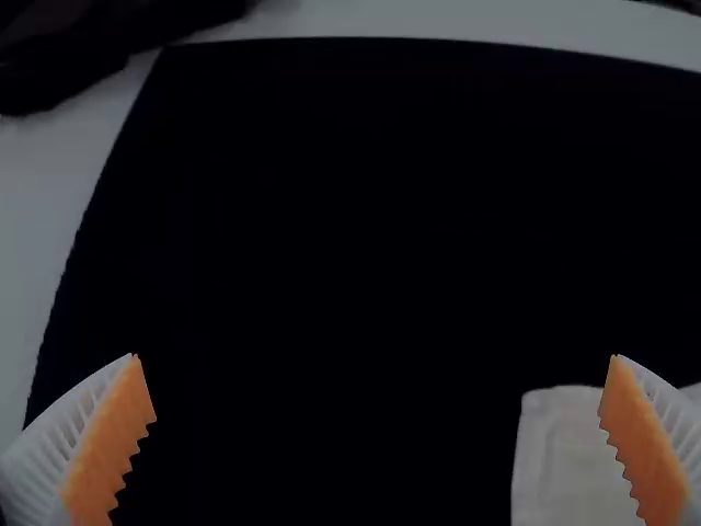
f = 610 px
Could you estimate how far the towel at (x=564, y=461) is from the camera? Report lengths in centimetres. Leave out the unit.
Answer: 33
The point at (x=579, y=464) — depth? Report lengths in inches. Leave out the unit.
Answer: 13
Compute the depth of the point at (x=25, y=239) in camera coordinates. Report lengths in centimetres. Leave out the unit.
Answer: 44
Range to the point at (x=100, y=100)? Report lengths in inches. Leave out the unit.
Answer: 23
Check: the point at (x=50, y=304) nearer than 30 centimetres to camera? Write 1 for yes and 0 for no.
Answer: 0
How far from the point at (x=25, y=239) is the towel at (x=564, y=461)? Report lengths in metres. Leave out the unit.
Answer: 0.46
